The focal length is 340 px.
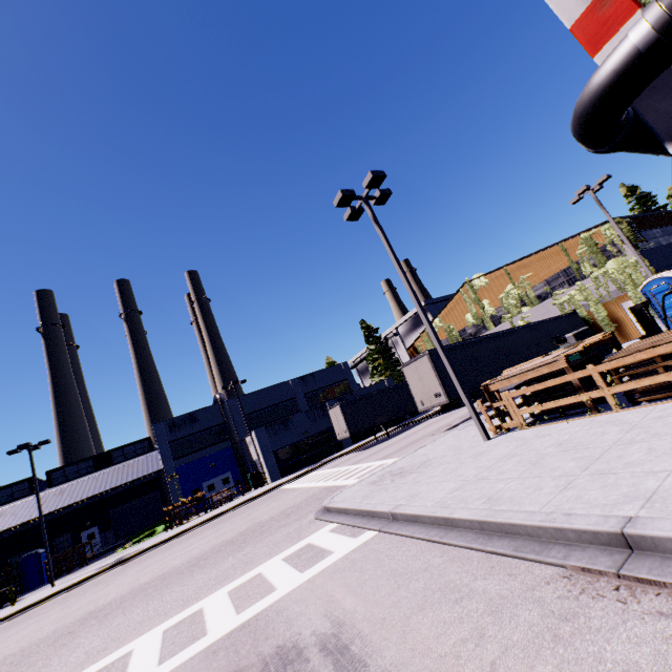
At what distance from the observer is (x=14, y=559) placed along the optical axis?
3312 centimetres

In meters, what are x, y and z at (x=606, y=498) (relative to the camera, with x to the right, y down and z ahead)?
(3.61, 2.17, 4.49)

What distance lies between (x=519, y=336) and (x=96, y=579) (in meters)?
29.4

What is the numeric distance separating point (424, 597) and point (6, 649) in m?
16.6

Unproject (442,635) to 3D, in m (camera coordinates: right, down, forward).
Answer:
(1.18, 3.31, 3.71)

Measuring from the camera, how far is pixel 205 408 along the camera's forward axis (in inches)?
1506

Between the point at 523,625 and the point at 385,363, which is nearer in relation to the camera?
the point at 523,625

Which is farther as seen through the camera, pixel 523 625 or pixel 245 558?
pixel 245 558

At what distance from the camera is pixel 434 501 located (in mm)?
7242

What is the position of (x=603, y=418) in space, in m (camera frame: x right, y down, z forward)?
(6.28, 1.94, 7.90)

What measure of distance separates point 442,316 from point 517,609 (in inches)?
1345

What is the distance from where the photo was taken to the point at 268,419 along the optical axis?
4062 centimetres

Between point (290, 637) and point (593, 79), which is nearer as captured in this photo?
point (290, 637)

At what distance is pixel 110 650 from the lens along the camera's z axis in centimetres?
753

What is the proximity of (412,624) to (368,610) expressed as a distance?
36.2 inches

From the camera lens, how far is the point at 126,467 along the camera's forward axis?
3797 cm

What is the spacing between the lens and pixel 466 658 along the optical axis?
3.28 m

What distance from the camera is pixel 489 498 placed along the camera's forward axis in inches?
242

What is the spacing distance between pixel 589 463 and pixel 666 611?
3.27m

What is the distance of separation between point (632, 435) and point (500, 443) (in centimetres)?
377

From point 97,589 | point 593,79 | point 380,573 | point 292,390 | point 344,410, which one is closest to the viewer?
point 380,573

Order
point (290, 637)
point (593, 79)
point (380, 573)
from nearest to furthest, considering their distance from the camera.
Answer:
1. point (290, 637)
2. point (380, 573)
3. point (593, 79)

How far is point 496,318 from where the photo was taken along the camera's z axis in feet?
102
